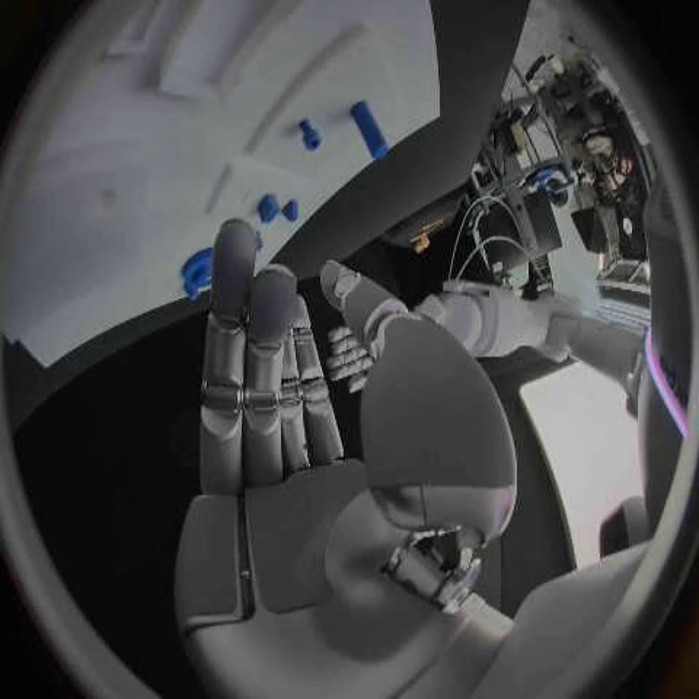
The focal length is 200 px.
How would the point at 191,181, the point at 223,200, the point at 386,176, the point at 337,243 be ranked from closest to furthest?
the point at 191,181, the point at 223,200, the point at 386,176, the point at 337,243

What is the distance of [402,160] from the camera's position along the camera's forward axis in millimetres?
244

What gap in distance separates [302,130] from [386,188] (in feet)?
0.810

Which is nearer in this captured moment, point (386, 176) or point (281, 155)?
point (281, 155)

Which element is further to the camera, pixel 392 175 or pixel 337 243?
pixel 337 243

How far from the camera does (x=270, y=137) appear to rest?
113 millimetres

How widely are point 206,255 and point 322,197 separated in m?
0.169

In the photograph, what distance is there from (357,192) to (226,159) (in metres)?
0.231

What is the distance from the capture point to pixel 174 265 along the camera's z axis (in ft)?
0.567

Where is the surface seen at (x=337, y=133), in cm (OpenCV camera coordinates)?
(-0.6, -16.1, 14.1)

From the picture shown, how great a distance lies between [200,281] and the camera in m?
0.212

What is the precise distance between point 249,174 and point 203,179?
42mm

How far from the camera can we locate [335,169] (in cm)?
19.9

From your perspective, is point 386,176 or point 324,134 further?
point 386,176

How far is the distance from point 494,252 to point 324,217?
1.183 meters

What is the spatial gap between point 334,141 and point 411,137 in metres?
0.122

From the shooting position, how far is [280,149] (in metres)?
0.129

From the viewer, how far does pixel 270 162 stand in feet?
0.453

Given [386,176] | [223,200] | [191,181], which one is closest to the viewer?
[191,181]

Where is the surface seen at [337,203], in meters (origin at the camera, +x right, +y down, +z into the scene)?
(-0.010, -0.193, 0.291)

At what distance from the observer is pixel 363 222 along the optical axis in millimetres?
441

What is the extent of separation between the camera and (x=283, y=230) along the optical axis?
0.278 meters

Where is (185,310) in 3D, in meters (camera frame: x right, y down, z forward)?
(-0.306, -0.060, 0.308)
